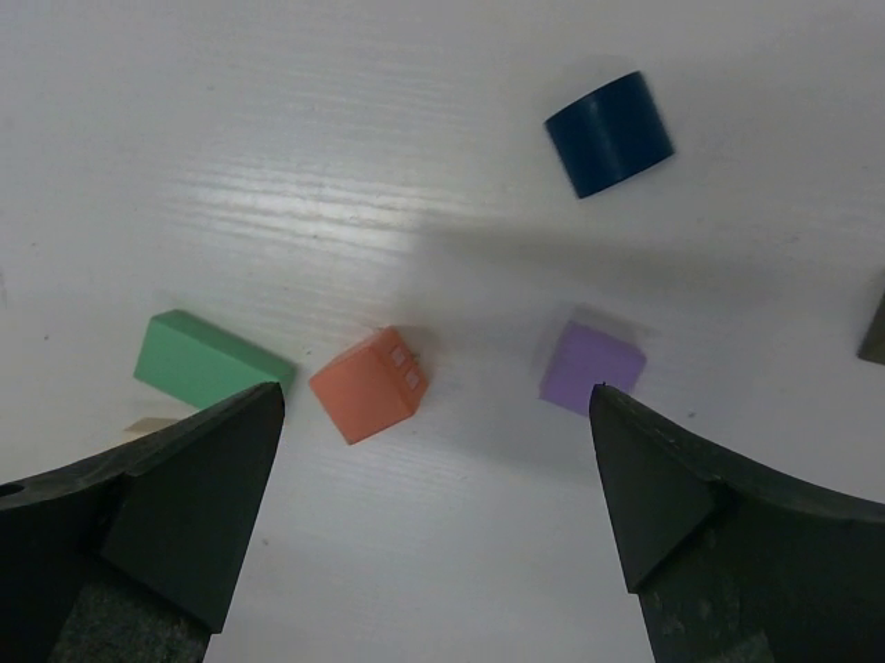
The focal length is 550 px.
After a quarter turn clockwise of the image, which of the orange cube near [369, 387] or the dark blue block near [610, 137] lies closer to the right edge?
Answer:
The dark blue block.
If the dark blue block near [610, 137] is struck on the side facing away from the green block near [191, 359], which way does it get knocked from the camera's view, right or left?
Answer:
Left.
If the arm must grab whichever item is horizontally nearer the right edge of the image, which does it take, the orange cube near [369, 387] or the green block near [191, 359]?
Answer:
The orange cube.
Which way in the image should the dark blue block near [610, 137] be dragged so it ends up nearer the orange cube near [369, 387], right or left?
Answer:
Left.
